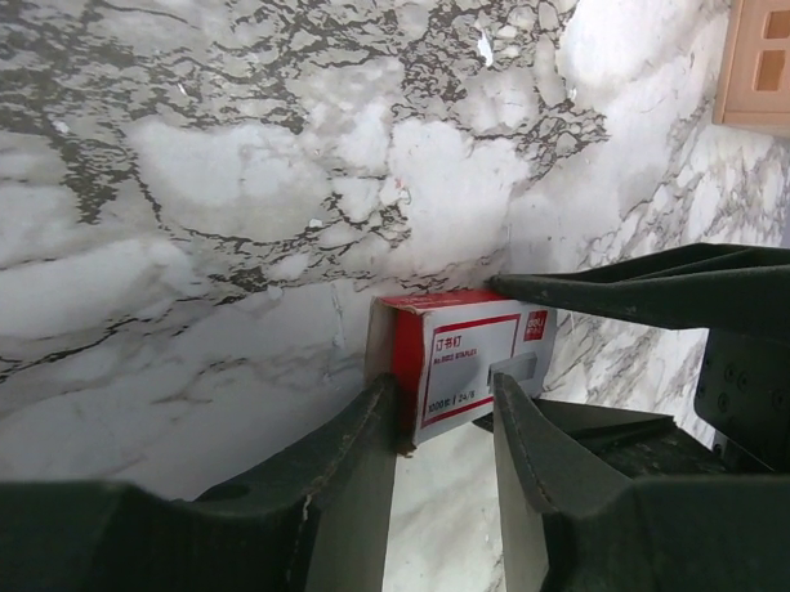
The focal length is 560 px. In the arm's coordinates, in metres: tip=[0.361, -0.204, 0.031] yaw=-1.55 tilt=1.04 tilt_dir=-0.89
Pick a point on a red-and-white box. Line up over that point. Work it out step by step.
Red-and-white box: at (450, 337)
Where the gripper would land: (440, 384)
Error right in the picture ≈ 0.004 m
Error up in the picture ≈ 0.012 m
Picture right, in the arm's axes = (cos(yaw), sin(yaw)) = (cos(-1.55), sin(-1.55)) = (0.021, -1.000)
Picture up, in the arm's axes = (-sin(yaw), cos(yaw)) = (1.000, 0.021)
Move = error right * picture right + error up * picture up = 0.004 * (0.021, -1.000) + 0.012 * (1.000, 0.021) = (0.012, -0.004) m
New position = tip + move = (0.361, -0.204) + (0.012, -0.004) = (0.373, -0.208) m
Distance to move = sqrt(0.012^2 + (-0.004)^2) = 0.013 m
Lined up before the move (within 0.02 m)? 0.013 < 0.02, so yes
